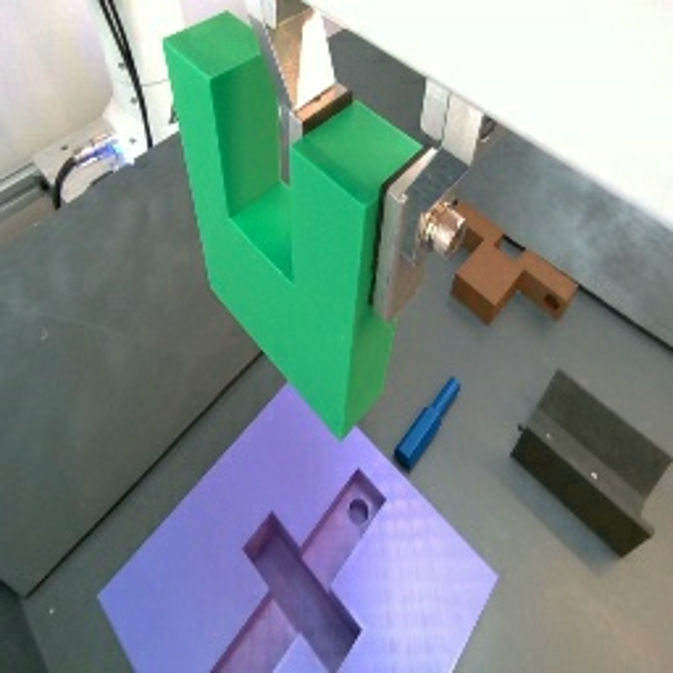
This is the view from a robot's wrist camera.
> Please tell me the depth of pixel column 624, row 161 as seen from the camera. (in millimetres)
61
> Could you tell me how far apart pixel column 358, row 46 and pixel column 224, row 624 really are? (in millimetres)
560
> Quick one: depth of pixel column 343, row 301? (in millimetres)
144
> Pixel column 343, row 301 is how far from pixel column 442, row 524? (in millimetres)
263
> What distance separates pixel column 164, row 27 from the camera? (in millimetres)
487
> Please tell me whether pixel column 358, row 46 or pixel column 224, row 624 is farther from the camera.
pixel column 358, row 46
